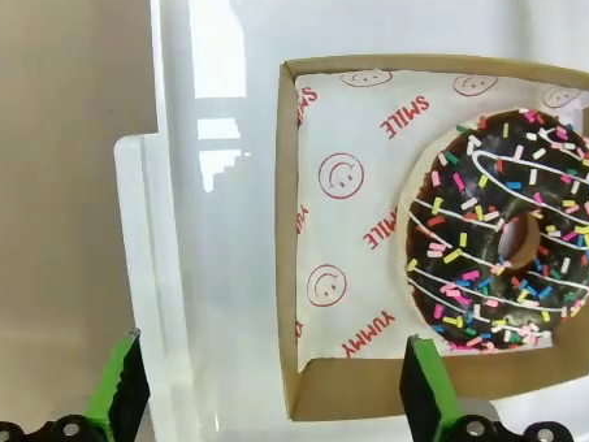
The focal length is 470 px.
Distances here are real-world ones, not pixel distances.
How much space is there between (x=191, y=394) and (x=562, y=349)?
166 mm

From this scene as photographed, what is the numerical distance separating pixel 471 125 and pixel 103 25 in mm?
143

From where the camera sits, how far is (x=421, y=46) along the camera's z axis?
0.171 metres

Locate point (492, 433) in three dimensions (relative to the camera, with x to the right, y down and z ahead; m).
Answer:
(0.044, 0.046, 0.090)

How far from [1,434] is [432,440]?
101mm

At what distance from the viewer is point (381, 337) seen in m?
0.196

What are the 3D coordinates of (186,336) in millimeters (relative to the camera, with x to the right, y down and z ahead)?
(-40, 44, 172)

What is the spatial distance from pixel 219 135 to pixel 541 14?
147 mm

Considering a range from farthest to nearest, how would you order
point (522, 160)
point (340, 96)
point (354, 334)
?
point (354, 334) > point (340, 96) > point (522, 160)

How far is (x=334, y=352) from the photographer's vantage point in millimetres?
196

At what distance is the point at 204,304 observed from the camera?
0.181 metres

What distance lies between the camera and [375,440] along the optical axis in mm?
204

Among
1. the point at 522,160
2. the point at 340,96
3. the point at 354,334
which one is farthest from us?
the point at 354,334

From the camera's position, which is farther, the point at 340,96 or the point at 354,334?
the point at 354,334

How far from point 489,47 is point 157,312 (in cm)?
16.7

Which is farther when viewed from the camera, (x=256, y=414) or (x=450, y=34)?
(x=256, y=414)

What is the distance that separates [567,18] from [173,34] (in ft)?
0.552

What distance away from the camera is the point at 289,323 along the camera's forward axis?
0.177m

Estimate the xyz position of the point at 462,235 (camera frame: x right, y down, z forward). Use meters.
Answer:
(0.056, 0.005, 0.150)

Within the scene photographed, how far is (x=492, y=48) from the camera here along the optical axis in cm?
17.4

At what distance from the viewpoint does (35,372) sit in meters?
0.194

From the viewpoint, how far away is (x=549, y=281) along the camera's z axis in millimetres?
160

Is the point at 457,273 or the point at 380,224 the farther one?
the point at 380,224
